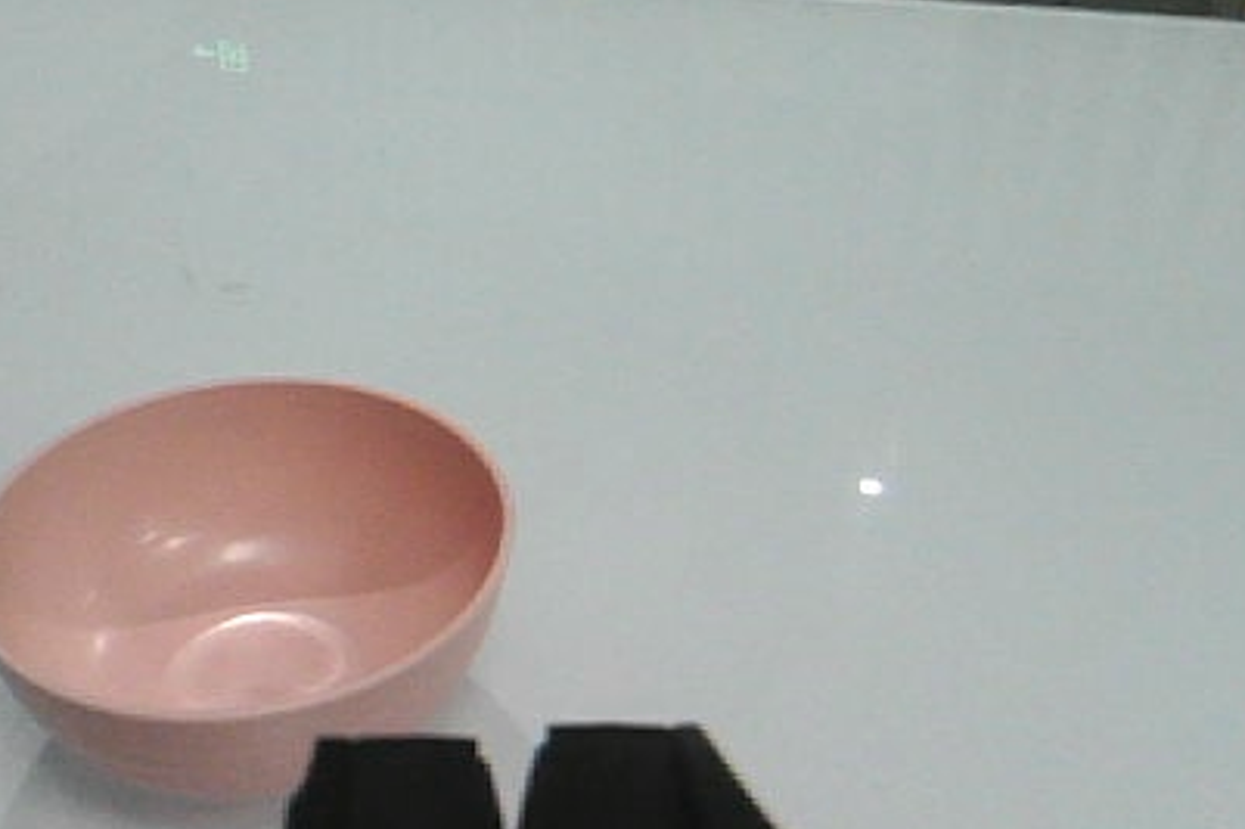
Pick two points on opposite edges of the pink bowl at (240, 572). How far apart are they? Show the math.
Real span ≈ 13.3 cm
Edges: (17, 690), (488, 459)
Span in the image = √((488 − 17)² + (690 − 459)²) = 525 px
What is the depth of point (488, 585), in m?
0.349
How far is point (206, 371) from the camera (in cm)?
55.3
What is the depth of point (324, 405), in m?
0.437
